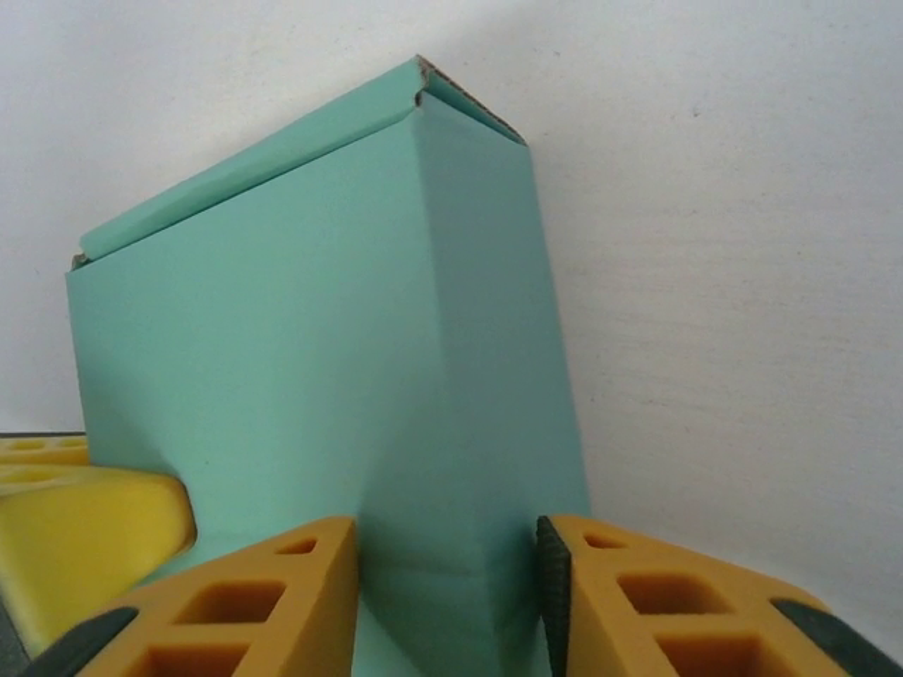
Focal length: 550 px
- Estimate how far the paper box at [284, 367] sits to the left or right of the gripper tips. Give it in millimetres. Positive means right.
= -30
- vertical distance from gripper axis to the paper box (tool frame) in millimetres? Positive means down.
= -28
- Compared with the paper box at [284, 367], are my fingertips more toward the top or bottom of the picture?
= bottom
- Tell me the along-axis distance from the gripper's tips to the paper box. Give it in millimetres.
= 12
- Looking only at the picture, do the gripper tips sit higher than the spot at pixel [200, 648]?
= yes
